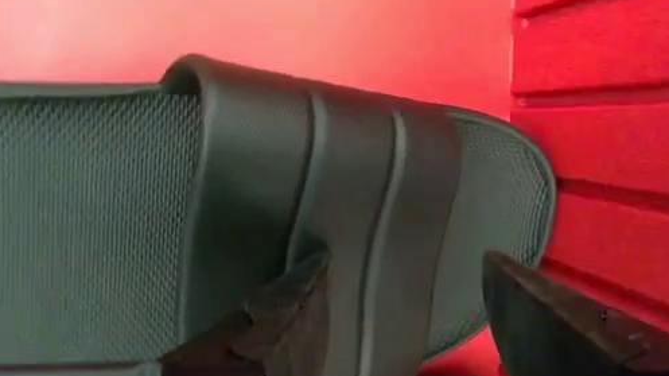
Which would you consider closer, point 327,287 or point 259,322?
point 259,322

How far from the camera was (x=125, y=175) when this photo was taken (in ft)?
0.33

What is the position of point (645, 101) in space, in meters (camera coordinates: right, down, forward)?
(0.085, -0.024, 0.113)

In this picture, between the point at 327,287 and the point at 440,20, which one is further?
the point at 440,20

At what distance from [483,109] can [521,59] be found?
0.02 m

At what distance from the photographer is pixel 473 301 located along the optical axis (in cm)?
13.7

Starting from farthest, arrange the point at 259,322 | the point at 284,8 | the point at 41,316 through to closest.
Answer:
the point at 284,8 → the point at 41,316 → the point at 259,322

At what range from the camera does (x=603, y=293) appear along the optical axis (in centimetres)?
12.6

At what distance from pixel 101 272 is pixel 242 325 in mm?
52

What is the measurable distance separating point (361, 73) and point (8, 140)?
97 mm

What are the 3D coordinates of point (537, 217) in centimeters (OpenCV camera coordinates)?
(6.5, 1.0, 13.6)

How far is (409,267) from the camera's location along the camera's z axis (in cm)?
12.2

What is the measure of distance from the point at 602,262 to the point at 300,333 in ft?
0.33

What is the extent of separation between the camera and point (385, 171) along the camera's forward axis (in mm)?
110

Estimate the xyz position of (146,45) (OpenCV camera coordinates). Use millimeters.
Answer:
(-54, -41, 129)

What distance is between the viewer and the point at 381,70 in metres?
0.15

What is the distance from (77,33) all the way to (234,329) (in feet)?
0.33

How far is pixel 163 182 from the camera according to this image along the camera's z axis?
0.10 m

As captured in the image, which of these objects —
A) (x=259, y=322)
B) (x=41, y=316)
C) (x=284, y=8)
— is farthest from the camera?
(x=284, y=8)

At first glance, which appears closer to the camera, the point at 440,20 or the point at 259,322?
the point at 259,322

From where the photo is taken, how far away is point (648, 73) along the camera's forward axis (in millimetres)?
111

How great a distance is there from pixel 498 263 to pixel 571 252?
0.06 m

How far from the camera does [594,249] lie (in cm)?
12.9
